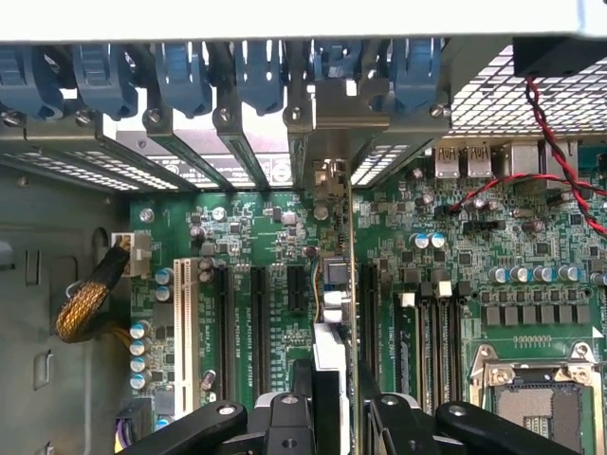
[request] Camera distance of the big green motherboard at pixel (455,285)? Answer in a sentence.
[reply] It's roughly 21.3 cm from the lens.
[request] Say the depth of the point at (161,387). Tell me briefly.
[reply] Somewhere near 21.0 cm.
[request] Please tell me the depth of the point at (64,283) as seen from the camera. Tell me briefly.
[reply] Looks like 16.7 cm.
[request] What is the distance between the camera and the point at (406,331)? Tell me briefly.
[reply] Depth: 21.3 cm.
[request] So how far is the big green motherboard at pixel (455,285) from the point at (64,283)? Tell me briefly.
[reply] About 20.1 cm, straight-line.
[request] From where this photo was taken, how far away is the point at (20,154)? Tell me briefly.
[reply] Estimated at 12.0 cm.
